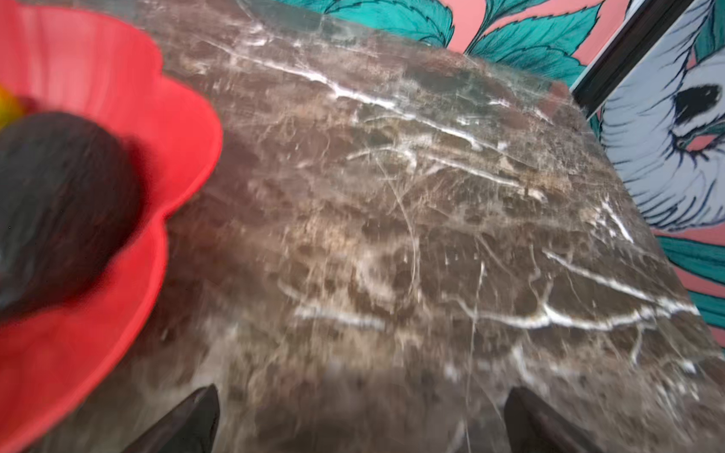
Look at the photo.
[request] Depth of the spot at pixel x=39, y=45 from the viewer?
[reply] 16.4 cm
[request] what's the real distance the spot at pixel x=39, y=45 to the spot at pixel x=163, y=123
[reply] 8.3 cm
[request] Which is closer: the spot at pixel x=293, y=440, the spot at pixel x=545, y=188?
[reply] the spot at pixel x=293, y=440
